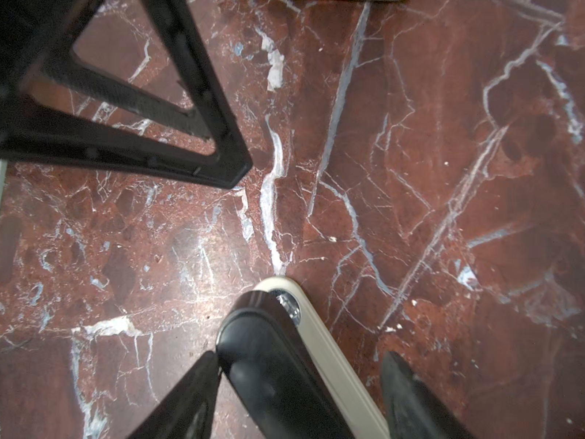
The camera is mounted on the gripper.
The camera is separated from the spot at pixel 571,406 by 122 mm.
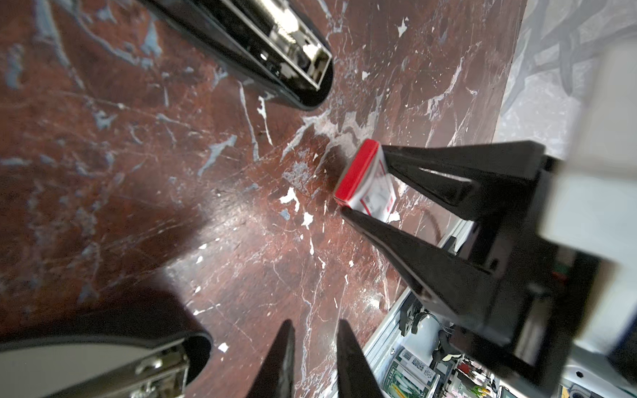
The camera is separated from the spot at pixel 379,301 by 297 mm.
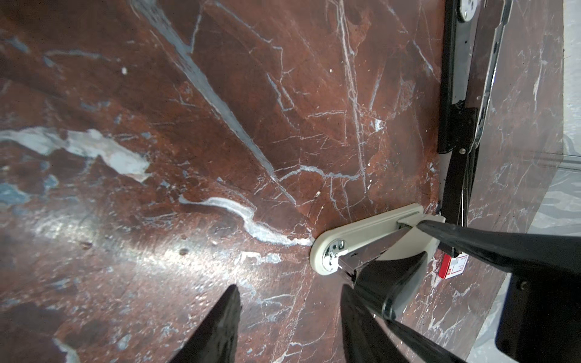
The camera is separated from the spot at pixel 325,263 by 174 mm.
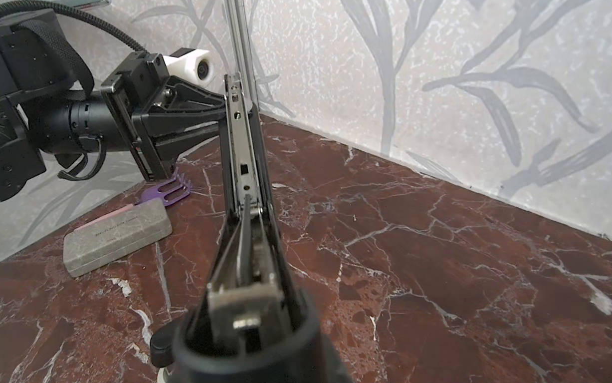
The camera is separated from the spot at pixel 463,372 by 380 mm.
